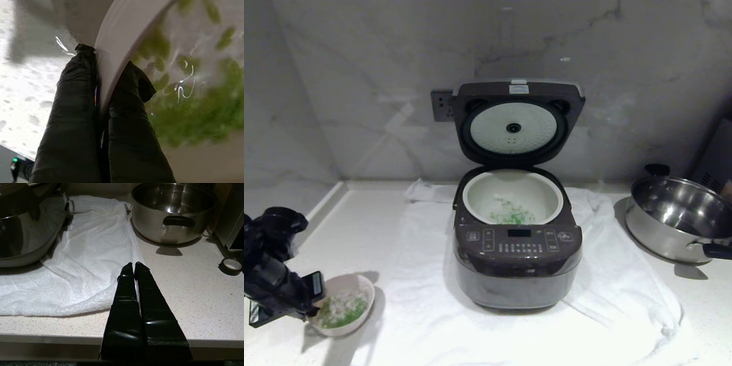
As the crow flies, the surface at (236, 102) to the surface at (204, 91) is 2 cm.
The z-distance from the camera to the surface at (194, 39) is 17 cm.
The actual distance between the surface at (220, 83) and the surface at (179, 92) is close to 2 cm.
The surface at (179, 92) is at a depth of 18 cm.
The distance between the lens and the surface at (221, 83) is 18 cm.
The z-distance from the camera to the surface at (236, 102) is 18 cm.
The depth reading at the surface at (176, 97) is 18 cm.
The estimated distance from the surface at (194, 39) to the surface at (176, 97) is 3 cm.
